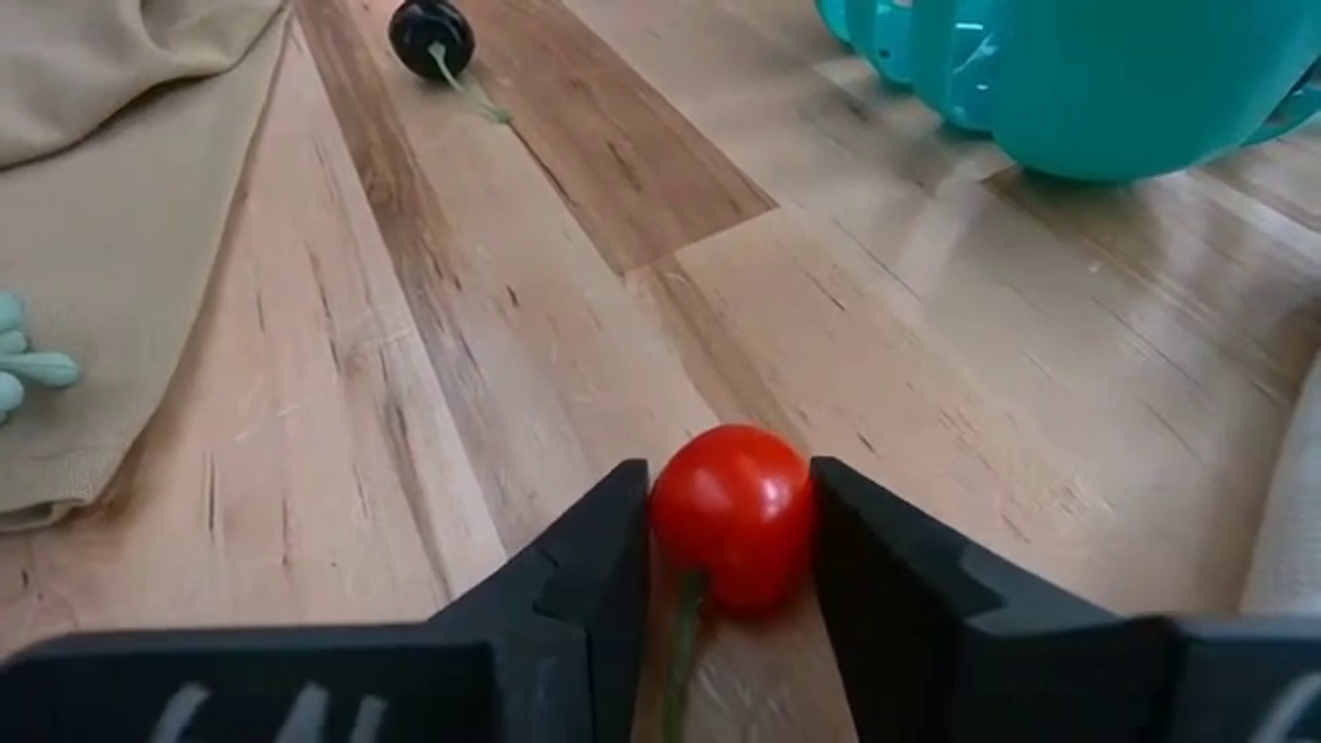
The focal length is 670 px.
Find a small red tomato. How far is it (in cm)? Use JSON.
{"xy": [731, 506], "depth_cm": 9.3}
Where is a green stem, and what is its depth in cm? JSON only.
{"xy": [694, 578], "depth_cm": 9.7}
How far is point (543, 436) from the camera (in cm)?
12.6
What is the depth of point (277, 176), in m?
0.189
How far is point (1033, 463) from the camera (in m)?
0.114
